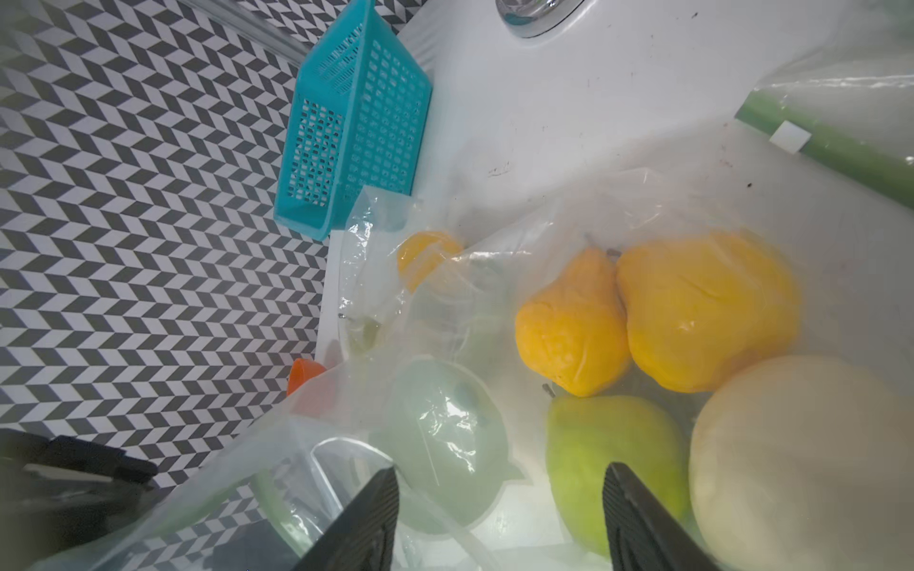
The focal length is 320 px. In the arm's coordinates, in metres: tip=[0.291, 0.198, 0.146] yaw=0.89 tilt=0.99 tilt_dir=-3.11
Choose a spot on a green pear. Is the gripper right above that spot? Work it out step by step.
Green pear: at (608, 445)
Where the gripper would land: (602, 440)
Gap right in the image ≈ 0.002 m
Gap up in the image ≈ -0.001 m
Image right, in the arm's axes = (cos(yaw), sin(yaw)) = (cos(0.89), sin(0.89)) = (0.629, 0.777)
Image up, in the arm's axes = (-sin(yaw), cos(yaw)) = (-0.777, 0.629)
Move = gap right × image right + gap up × image up = 0.002 × (0.629, 0.777) + (-0.001) × (-0.777, 0.629) = (0.002, 0.001) m
Goal = tip + move = (0.291, 0.198) + (0.002, 0.001) = (0.293, 0.199) m
Length of the move = √(0.002² + 0.001²) = 0.002 m
Lined up (within 0.02 m)? 0.002 < 0.02, so yes
